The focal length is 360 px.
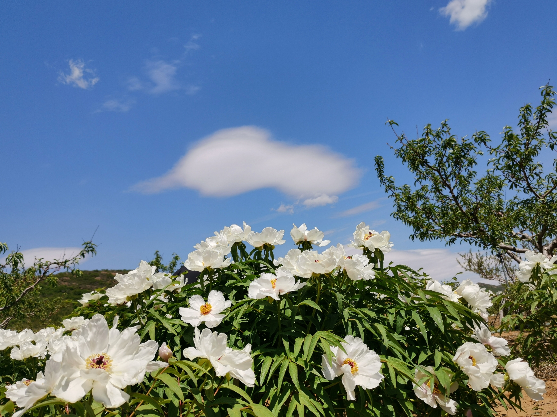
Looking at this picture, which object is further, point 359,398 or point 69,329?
point 69,329

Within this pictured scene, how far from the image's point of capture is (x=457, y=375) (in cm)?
142

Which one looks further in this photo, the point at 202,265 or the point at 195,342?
the point at 202,265

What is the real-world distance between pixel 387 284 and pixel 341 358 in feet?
1.59

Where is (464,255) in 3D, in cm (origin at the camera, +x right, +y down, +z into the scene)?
(615, 155, 1194)

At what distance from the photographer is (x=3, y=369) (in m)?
2.11

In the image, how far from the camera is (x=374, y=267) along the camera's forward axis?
1764 millimetres

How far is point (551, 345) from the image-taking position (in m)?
2.77

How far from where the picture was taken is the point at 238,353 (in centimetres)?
110

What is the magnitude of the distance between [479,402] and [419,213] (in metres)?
7.60

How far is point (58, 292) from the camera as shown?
23.6 meters

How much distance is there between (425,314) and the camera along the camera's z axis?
1604 millimetres

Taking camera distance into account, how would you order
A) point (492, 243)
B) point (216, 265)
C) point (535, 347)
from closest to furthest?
point (216, 265)
point (535, 347)
point (492, 243)

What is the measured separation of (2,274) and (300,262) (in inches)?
240

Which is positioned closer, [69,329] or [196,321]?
[196,321]

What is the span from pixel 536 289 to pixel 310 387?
6.60ft

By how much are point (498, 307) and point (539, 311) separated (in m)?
0.97

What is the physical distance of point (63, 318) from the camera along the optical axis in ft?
10.6

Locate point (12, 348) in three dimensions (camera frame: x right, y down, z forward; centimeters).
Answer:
(-158, 83, 217)

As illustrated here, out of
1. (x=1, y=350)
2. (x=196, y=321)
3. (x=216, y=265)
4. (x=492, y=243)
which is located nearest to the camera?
(x=196, y=321)

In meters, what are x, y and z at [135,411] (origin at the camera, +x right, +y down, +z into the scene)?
(-0.39, 0.55, 0.99)

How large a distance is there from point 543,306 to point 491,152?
6.47m

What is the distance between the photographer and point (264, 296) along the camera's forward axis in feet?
4.44
